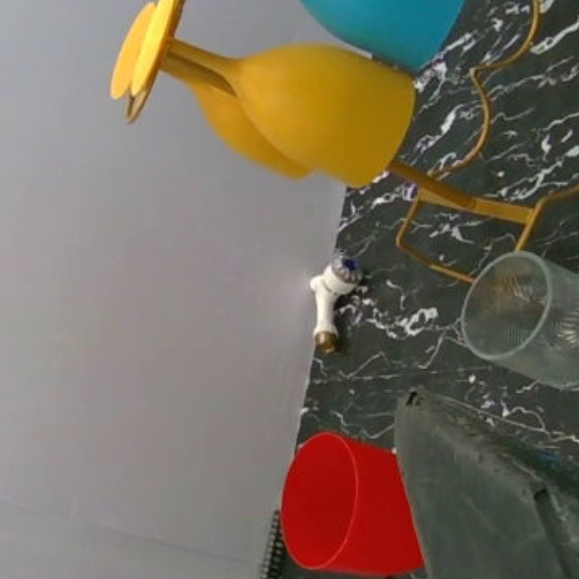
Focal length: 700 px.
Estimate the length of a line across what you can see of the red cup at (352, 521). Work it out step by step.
True size ≈ 7.6 cm
Edge pixels: (352, 440), (352, 573)
Size in pixels = 573 - 440 = 133 px
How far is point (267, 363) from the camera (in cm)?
79.7
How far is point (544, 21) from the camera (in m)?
0.631
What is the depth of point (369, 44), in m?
0.447
